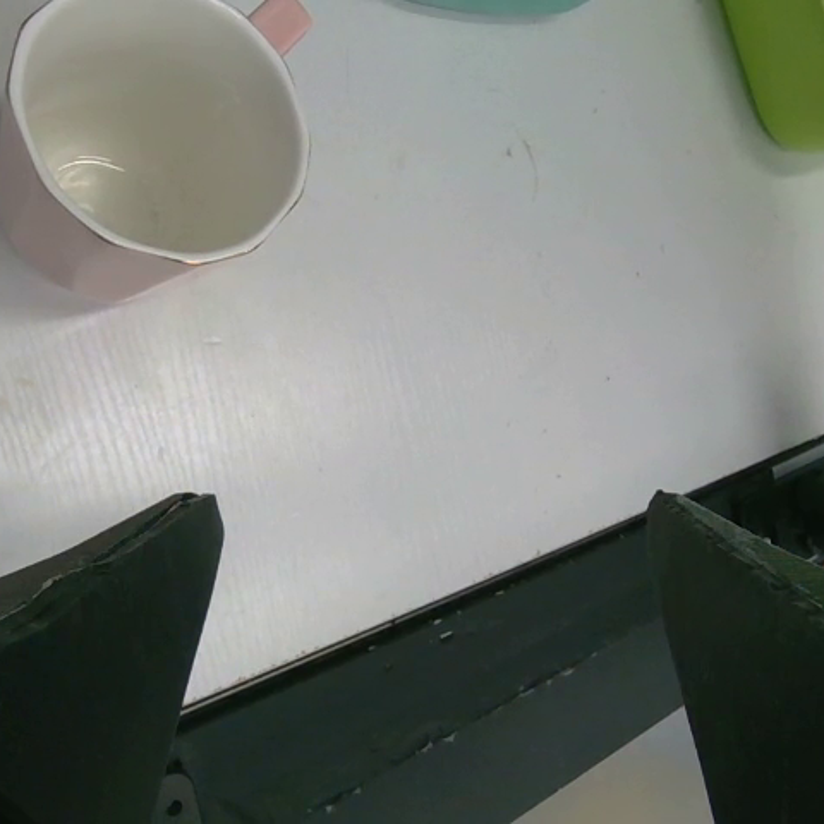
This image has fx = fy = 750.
Input: State the lateral offset of the mug at x=151, y=141 with respect to the gripper tips.
[1] 4.3 in to the left
[2] 4.3 in to the right
Output: [1] 4.3 in to the left
Input: if the hand moves 3.6 in straight ahead, does it still fall short of the mug at x=151, y=141
[1] Yes
[2] No
Output: [1] Yes
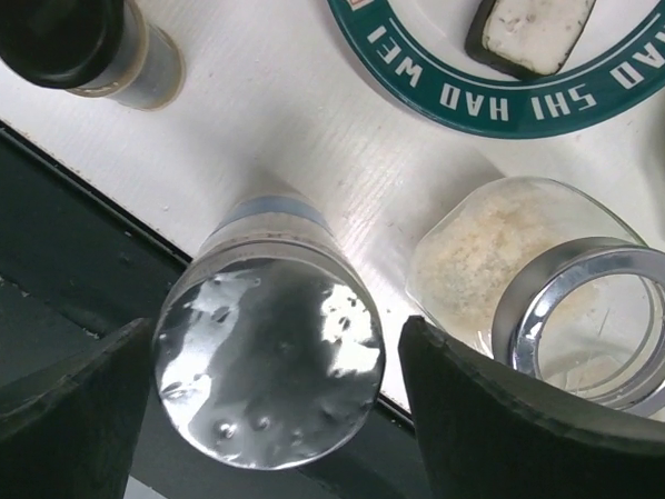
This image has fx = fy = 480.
Input: State the lateral offset of the lettered plate at x=646, y=36 with respect to the gripper tips.
[1] 6.7 in to the left
[2] 6.7 in to the right
Output: [2] 6.7 in to the right
Input: if the hand moves 10 in straight ahead, does it still fall short of the lettered plate at x=646, y=36
[1] No
[2] Yes
Output: [1] No
